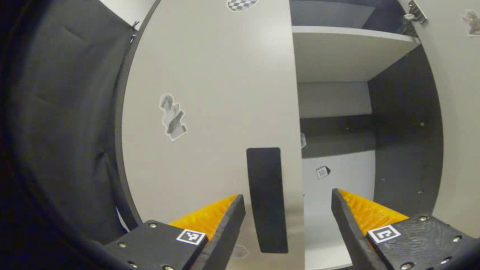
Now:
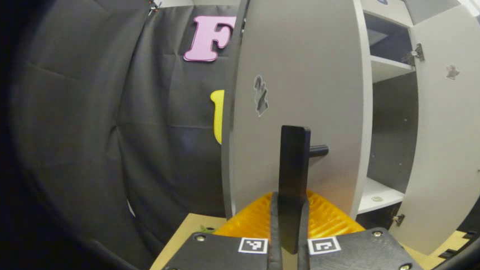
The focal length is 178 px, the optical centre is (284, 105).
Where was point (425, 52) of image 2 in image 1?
[422, 9]
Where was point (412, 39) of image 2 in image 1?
[401, 0]
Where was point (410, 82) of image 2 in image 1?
[416, 61]
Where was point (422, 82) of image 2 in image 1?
[434, 55]
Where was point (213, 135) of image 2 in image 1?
hidden
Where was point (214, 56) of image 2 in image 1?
hidden
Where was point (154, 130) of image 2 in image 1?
hidden
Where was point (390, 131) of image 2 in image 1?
[401, 142]
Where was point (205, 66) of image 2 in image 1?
hidden
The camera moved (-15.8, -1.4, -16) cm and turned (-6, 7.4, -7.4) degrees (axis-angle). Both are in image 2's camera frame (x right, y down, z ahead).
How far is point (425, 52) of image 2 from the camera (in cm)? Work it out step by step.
Same point in image 1: (422, 9)
Lens distortion: too large to triangulate
Depth: about 38.0 cm
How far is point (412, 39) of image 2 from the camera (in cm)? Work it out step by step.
Same point in image 1: (401, 0)
Lens distortion: too large to triangulate
Depth: about 42.1 cm
